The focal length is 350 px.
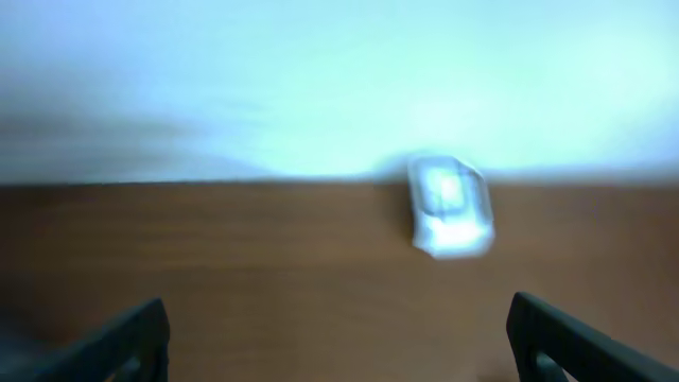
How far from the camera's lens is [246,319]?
478mm

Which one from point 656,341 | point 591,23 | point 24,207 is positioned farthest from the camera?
point 24,207

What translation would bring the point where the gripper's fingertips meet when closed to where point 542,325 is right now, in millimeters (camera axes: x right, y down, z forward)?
(49, -2, -15)

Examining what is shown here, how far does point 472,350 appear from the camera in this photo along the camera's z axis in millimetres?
470

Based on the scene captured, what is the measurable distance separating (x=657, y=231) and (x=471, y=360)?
422 millimetres

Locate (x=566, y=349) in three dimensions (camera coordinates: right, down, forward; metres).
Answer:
(0.048, 0.033, 0.072)

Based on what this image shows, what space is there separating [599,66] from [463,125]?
172mm

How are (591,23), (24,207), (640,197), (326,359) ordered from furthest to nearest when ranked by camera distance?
1. (640,197)
2. (24,207)
3. (326,359)
4. (591,23)

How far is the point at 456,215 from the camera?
0.51 metres

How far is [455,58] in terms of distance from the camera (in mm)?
405

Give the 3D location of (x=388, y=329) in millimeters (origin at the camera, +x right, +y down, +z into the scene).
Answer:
(69, 191, 480)

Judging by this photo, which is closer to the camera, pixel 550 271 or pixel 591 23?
pixel 591 23

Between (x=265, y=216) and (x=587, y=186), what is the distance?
1.933 feet

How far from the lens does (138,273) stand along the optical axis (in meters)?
0.51

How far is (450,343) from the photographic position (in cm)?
47.4

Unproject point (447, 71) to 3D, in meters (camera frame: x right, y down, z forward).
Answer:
(0.132, -0.148, 0.421)

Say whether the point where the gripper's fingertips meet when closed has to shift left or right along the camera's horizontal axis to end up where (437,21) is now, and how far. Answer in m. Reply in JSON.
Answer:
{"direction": "right", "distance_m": 0.106}

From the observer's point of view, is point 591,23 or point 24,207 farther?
point 24,207

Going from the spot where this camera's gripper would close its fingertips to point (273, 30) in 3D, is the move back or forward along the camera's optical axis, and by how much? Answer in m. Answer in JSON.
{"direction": "forward", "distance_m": 0.275}

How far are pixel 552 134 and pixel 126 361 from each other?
0.59m

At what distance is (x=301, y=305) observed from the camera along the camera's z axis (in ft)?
1.62

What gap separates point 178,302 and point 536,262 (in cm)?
54.7

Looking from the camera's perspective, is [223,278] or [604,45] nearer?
[604,45]

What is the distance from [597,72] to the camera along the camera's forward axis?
42.4 centimetres

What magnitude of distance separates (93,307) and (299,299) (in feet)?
0.94

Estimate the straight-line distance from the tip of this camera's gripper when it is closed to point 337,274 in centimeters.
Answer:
43.4

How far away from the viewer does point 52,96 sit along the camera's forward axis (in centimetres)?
43.6
